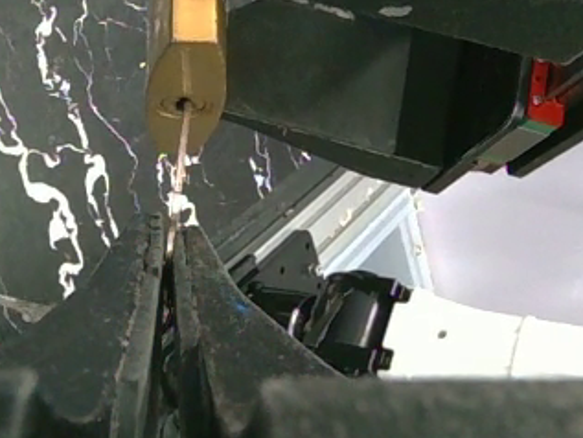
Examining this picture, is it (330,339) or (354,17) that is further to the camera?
(330,339)

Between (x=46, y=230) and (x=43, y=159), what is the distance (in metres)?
0.05

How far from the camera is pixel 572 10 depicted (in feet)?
0.44

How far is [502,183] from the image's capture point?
0.80m

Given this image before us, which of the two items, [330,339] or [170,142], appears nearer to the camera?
[170,142]

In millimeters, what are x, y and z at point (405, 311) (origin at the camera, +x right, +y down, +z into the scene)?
(73, 60, 551)

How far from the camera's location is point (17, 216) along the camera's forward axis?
0.47 m

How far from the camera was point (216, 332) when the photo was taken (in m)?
0.09

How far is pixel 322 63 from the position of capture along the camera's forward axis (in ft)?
0.68

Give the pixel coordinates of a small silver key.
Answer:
[182,164]

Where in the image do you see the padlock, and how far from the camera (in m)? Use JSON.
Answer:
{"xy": [186, 54], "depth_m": 0.145}

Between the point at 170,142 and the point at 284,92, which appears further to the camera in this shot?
the point at 284,92

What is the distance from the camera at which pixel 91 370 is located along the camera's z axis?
78 millimetres

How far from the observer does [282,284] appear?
665mm

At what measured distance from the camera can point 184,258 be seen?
0.395ft

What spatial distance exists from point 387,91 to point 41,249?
1.109 feet

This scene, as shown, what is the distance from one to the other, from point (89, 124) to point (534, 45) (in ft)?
1.35

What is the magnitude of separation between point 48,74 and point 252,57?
32.0 cm

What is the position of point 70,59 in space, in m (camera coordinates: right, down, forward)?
(-0.144, -0.103, 0.499)
